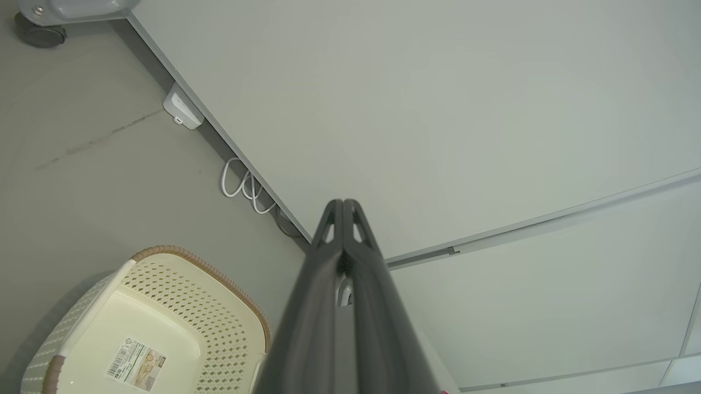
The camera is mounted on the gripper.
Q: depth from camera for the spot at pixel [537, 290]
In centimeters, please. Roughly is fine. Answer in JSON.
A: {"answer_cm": 96}
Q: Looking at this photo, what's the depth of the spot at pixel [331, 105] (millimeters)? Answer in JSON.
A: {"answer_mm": 626}
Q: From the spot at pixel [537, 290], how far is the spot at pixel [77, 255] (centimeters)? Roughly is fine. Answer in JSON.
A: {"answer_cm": 128}
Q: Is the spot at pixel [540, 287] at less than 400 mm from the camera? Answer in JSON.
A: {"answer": false}
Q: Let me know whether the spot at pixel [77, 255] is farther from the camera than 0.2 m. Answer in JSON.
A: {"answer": true}
